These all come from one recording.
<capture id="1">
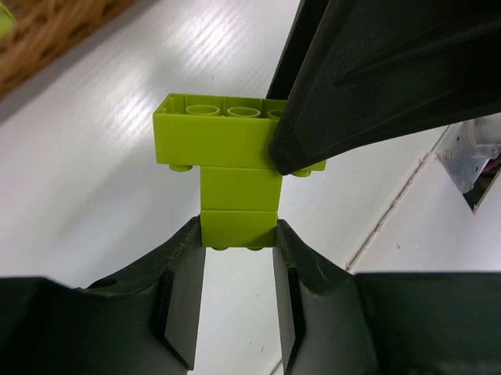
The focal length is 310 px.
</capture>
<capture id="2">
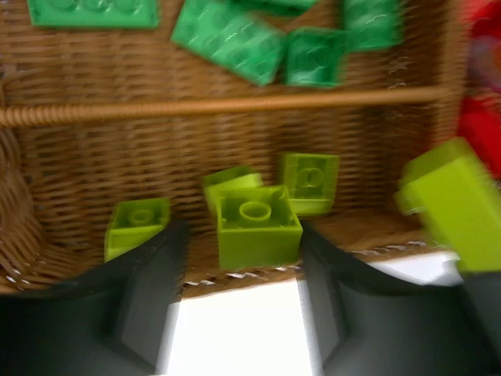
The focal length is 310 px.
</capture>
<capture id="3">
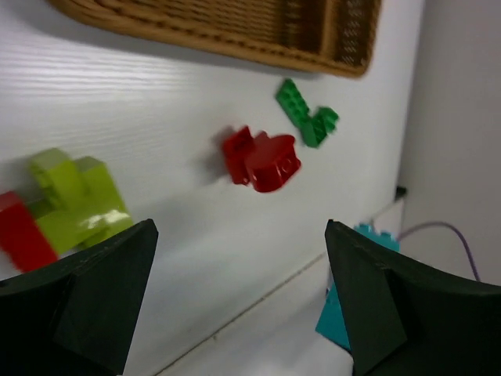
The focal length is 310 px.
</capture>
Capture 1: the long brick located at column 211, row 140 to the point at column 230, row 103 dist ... 0.025 m
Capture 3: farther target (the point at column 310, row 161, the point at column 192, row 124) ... the point at column 310, row 161
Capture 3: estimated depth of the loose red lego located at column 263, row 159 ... 0.305 m
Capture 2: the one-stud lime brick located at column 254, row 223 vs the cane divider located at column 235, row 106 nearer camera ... the one-stud lime brick
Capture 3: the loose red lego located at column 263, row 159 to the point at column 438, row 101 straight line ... 0.645 m
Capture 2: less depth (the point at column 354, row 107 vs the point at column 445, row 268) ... the point at column 354, row 107
